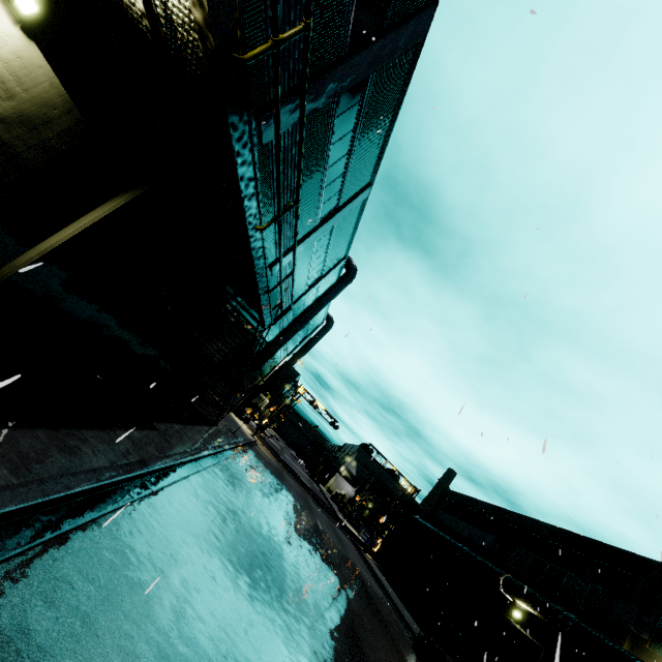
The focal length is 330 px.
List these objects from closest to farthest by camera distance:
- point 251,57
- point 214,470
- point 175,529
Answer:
point 251,57 → point 175,529 → point 214,470

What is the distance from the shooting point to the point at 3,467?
162 inches

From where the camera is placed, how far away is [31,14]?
427cm

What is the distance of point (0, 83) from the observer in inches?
177

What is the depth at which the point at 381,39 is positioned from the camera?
9.66 meters

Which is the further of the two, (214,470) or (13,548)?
(214,470)

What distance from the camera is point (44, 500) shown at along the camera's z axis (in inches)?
166

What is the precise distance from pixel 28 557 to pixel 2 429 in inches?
73.5

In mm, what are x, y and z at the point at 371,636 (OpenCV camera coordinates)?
(1571, 11752, 12727)

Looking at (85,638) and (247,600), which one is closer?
(85,638)

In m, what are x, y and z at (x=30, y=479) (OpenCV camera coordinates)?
(-3.91, 1.93, 4.31)

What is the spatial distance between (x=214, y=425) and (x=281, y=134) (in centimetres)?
1682

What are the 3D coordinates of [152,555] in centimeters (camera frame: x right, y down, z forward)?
(-304, 383, 563)

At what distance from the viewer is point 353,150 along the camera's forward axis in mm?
13867

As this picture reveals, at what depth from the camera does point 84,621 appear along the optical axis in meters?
3.70

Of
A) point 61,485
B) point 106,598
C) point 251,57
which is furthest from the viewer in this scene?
point 61,485

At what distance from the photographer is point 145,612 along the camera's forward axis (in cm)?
451

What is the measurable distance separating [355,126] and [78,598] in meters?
14.7

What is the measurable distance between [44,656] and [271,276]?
602 inches

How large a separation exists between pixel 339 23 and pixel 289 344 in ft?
95.0

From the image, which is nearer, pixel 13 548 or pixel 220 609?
pixel 13 548

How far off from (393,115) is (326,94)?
5.92m

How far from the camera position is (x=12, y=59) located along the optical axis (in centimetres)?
443
